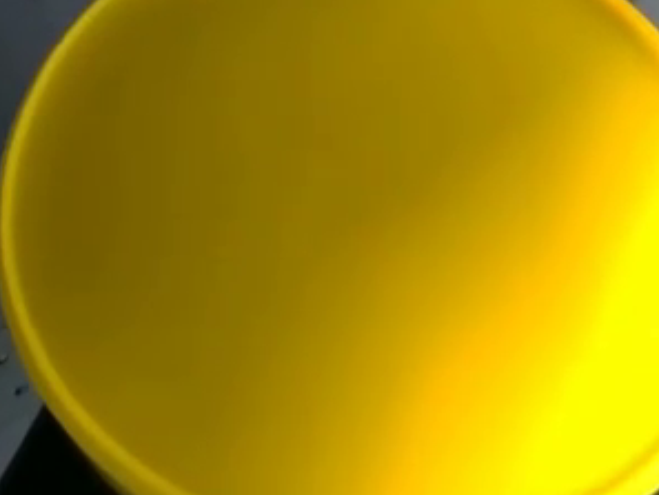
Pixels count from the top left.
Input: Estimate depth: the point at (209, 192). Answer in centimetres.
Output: 7 cm
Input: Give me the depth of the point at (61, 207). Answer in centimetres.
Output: 6 cm
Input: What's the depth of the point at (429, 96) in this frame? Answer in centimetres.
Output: 7 cm
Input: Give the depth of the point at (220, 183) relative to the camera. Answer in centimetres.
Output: 7 cm
